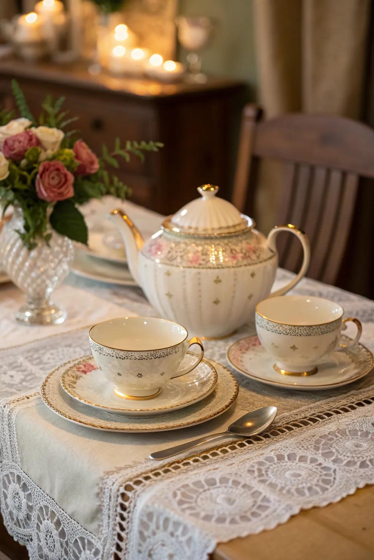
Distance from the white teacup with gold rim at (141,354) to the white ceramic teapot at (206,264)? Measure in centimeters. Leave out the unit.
23.0
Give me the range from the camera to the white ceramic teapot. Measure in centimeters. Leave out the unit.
122.4
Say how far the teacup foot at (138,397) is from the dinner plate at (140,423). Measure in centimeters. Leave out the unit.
4.5
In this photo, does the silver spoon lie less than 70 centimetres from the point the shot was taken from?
No.
